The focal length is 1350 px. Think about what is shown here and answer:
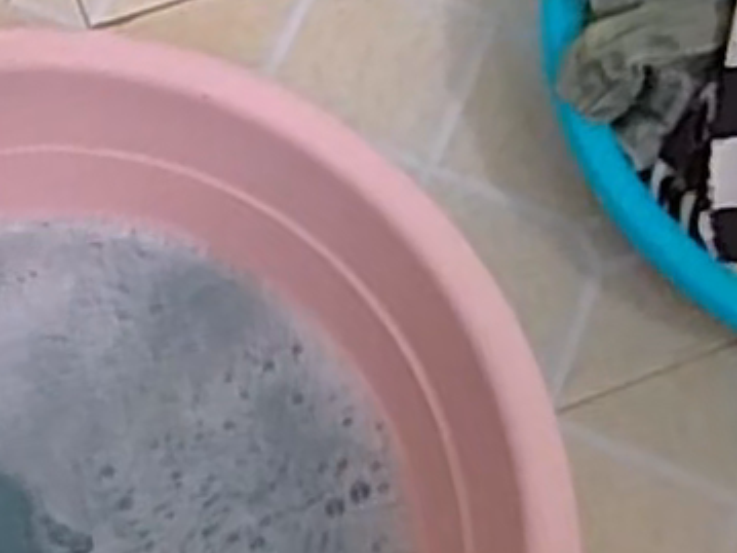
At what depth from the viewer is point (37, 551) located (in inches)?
23.69

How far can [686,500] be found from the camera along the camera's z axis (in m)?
0.707

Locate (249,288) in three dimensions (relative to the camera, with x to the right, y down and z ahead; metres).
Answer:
(-0.059, 0.006, 0.657)

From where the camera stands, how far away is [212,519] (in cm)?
61.5

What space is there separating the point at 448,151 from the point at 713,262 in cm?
18.3

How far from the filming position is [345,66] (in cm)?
78.2

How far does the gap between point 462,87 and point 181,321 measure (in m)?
0.237

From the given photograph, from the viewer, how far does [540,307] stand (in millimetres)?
741

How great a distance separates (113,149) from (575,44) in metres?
0.224

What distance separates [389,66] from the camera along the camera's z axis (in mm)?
783

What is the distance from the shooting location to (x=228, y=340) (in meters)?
0.648

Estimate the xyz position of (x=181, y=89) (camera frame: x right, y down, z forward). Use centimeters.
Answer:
(-8.0, -7.9, 56.2)

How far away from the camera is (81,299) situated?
0.641 m

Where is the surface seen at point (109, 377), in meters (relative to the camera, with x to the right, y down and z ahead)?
(-0.123, 0.047, 0.631)

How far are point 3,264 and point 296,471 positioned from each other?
172 millimetres

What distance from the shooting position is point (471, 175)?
0.765m

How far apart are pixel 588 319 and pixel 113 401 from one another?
265 mm
